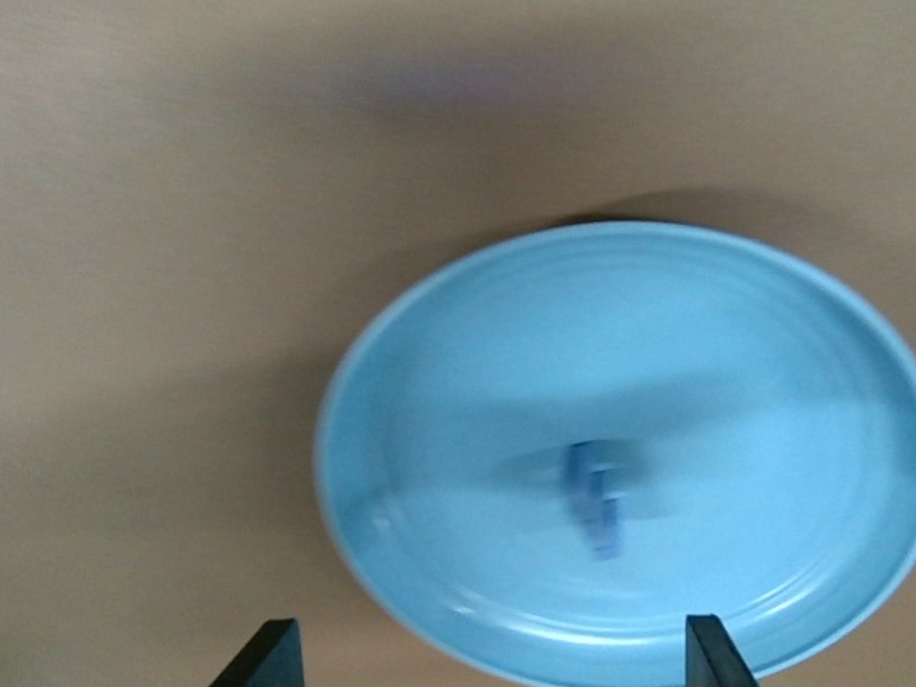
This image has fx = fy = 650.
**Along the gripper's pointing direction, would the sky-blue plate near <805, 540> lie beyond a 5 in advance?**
no

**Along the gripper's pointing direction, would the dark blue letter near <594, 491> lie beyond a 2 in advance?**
yes

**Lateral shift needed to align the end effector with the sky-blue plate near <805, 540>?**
right: 10.7 cm

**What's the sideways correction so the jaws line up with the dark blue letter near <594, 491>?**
right: 3.1 cm

